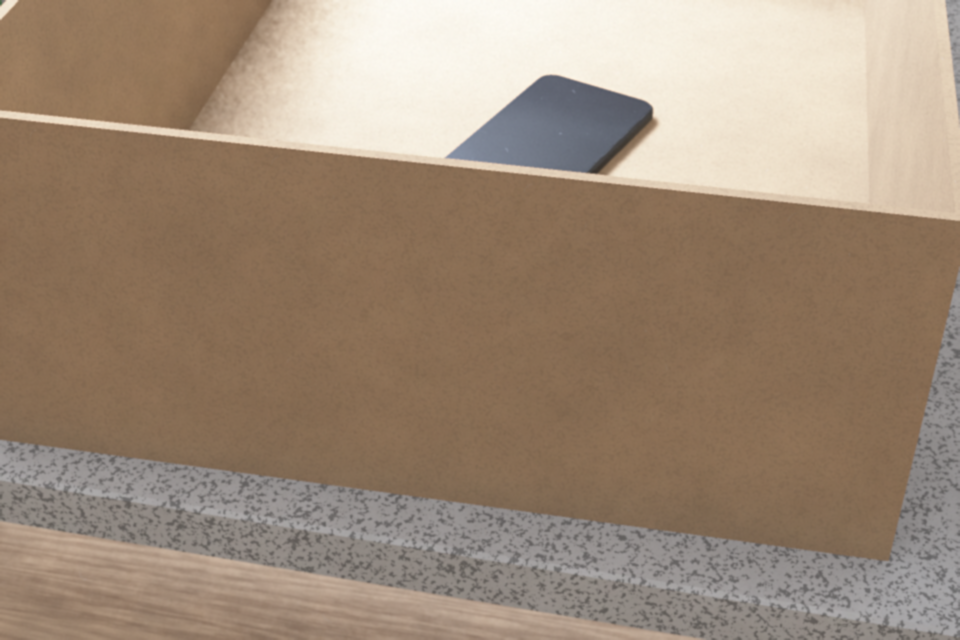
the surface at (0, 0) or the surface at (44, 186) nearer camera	surface at (44, 186)
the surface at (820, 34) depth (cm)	103.0
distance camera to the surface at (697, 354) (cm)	61.3
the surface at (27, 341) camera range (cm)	67.3
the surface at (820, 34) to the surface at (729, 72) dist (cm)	8.4
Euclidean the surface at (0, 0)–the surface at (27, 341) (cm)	28.7
